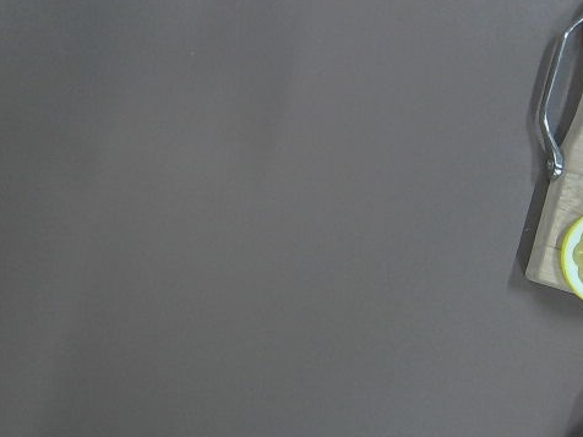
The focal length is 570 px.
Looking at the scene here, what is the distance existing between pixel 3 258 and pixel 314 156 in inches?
7.44

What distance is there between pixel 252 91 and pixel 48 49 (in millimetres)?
121

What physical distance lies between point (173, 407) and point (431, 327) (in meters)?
0.157

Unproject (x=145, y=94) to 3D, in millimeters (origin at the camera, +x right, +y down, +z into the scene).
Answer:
(-86, -72, 336)

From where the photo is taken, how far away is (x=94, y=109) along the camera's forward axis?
0.335 meters

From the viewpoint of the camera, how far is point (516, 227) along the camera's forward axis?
338 millimetres

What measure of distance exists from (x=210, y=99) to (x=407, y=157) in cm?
12.1

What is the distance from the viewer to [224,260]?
13.06 inches

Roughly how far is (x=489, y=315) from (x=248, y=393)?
0.149 metres

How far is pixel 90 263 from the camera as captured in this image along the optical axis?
0.329 m

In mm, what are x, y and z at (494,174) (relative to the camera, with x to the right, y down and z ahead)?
(121, -26, 340)

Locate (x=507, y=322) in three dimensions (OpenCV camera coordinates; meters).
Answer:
(0.128, 0.062, 0.335)

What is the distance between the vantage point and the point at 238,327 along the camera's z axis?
0.330 m

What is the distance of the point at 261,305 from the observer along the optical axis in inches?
13.02

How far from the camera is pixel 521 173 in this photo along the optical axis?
34.0 cm

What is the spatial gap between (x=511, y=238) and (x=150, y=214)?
0.700 ft

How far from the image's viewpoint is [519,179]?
34.0cm

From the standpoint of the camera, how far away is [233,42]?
340 millimetres
